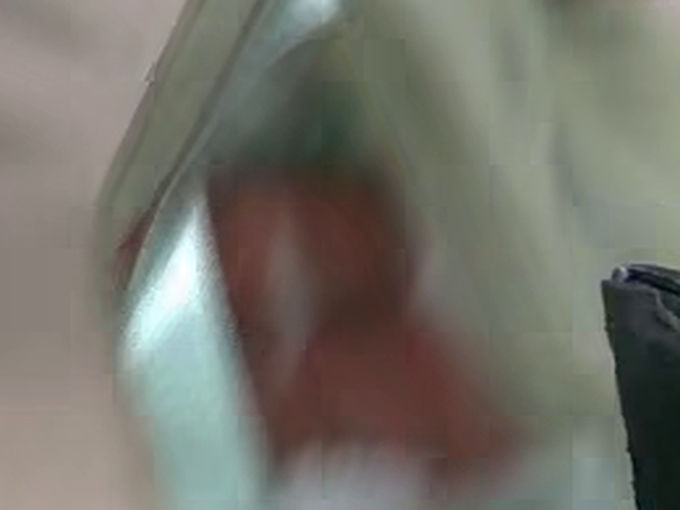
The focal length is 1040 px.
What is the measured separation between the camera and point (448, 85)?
22.8 cm

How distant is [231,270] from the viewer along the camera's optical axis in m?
0.276

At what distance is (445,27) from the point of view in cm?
23.8

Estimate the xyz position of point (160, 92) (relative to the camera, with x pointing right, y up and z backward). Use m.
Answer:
(-0.056, 0.051, -0.319)

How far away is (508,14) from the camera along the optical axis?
253 mm

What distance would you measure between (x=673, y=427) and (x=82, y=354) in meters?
0.244

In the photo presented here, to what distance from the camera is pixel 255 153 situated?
26.8 cm

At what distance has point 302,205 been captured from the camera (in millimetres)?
268

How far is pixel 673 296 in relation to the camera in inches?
3.79

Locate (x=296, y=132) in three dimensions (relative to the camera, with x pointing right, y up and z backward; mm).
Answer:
(-11, 31, -264)

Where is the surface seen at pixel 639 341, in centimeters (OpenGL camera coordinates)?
(2.7, -0.8, -10.2)

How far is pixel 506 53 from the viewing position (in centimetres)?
24.4

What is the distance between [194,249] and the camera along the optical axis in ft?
0.899
